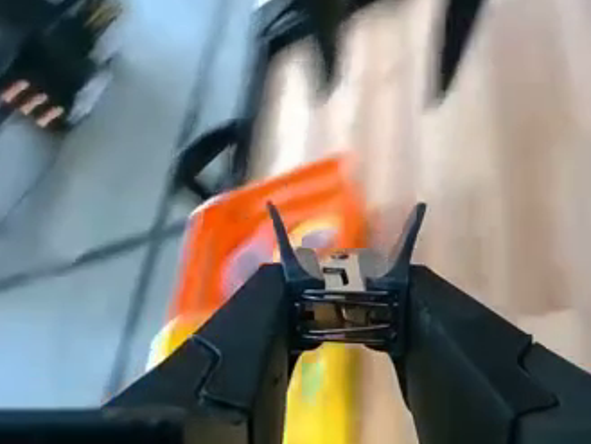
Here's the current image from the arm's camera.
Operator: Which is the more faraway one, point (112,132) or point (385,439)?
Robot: Point (112,132)
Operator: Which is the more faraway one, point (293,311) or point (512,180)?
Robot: Point (512,180)
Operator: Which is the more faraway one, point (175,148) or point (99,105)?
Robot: Point (99,105)
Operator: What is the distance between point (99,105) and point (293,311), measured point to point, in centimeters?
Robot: Around 357cm
